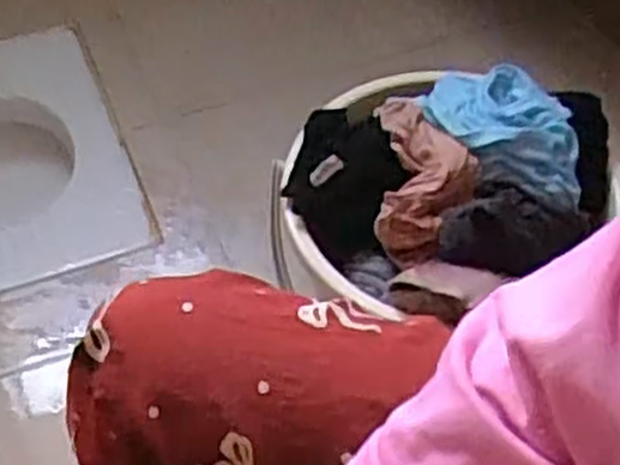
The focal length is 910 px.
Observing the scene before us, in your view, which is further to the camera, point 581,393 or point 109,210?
point 109,210

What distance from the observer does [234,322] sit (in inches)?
17.01

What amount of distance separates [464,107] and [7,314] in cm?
52.3

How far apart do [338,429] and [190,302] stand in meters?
0.09

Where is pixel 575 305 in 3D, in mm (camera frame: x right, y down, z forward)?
(87, 24, 316)

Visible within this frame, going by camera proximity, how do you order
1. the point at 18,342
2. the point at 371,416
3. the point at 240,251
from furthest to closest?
the point at 240,251 → the point at 18,342 → the point at 371,416

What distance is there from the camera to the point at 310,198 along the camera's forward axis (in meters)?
0.77

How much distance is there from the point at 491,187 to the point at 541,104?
4.07 inches

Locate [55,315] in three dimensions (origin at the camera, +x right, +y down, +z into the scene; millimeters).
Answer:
(-269, 89, 942)

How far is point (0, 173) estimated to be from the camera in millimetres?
1179

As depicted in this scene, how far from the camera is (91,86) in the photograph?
1126 millimetres

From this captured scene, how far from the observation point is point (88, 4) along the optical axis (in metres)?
1.23

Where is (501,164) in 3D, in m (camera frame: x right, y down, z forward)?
(0.148, -0.053, 0.734)

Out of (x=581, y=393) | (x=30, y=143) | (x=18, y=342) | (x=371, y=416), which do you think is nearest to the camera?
(x=581, y=393)

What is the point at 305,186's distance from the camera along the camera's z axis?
0.77 m

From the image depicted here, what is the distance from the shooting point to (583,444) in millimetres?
311

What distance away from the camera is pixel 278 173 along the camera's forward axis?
2.661ft

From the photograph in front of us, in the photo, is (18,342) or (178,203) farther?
(178,203)

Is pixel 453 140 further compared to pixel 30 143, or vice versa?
pixel 30 143

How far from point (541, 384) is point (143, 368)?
0.20 metres

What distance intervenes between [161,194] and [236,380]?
67.8 centimetres

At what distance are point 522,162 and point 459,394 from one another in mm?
441

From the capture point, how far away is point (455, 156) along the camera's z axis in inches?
28.49
